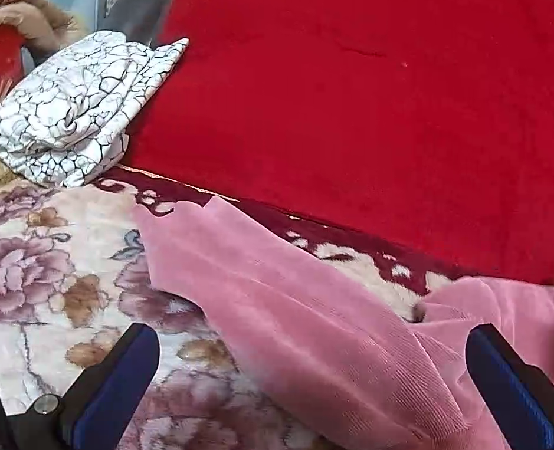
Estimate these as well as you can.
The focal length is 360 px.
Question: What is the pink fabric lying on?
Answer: The pink fabric is lying on a floral blanket.

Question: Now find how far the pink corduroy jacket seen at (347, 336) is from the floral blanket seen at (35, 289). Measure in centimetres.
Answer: 33.3

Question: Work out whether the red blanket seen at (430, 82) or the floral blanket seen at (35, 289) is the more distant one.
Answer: red blanket

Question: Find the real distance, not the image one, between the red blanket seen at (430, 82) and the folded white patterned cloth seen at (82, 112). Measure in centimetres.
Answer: 54.2

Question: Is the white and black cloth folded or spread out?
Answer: The white and black cloth is folded.

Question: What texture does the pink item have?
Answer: It has a fine ribbed texture, like corduroy.

